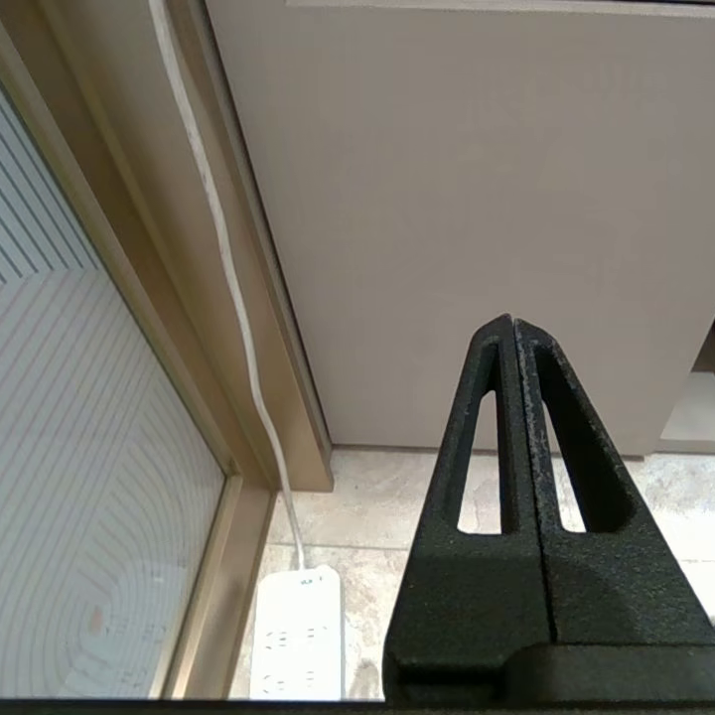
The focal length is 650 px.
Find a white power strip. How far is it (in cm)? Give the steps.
Pixel: (295, 666)
Opposite edges: (254, 633), (343, 633)
Apparent size = 343 - 254 = 89 px
True size: about 9.6 cm
Depth = focal length * true size / apparent size = 650 * 9.6 / 89 = 70.1 cm
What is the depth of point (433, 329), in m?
0.675
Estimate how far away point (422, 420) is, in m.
0.826
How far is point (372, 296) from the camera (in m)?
0.641
